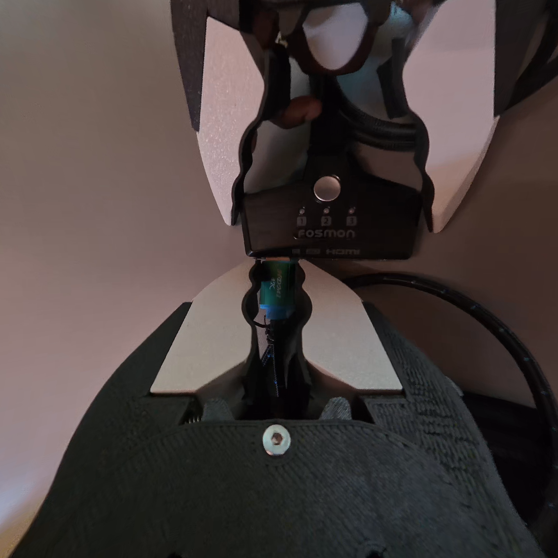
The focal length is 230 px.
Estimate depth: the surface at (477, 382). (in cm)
Approximately 12.2 centimeters.
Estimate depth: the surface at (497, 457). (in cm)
Approximately 10.0 centimeters.
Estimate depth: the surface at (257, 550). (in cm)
Approximately 3.7 centimeters.
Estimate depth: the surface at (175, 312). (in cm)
Approximately 8.9 centimeters.
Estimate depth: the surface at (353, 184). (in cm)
Approximately 12.6 centimeters.
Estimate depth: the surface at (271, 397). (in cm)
Approximately 13.5 centimeters.
